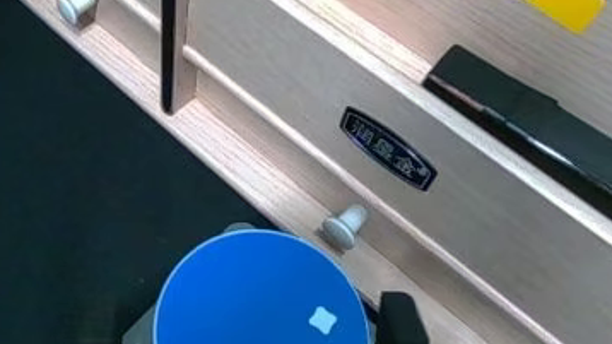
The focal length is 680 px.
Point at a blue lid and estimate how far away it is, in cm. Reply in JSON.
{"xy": [260, 338], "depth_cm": 16.4}
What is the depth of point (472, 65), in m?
0.21
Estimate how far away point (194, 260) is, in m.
0.17
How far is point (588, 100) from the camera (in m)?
0.20
